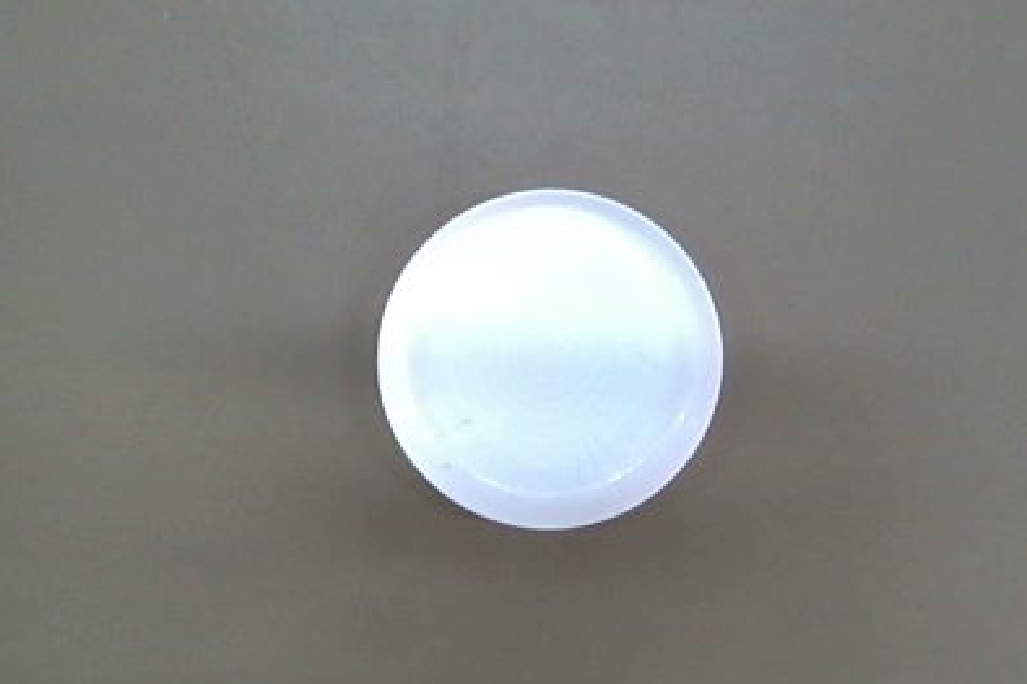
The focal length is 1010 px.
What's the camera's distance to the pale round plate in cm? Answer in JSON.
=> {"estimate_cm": 55.4}
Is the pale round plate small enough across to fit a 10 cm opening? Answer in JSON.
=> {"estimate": false}
